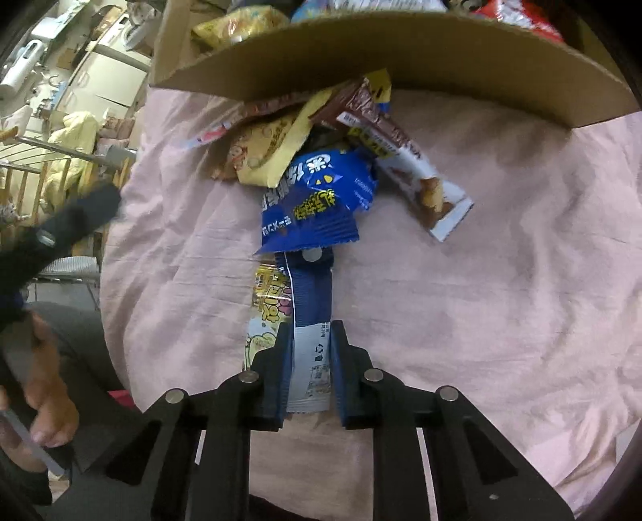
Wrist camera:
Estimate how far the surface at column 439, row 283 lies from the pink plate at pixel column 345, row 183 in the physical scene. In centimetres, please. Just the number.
no pink plate in this image
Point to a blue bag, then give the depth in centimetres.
column 313, row 204, 10.0 cm
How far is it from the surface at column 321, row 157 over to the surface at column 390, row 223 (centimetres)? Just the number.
4.6
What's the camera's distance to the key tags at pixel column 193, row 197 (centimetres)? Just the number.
not in this picture
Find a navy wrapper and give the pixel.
column 311, row 296
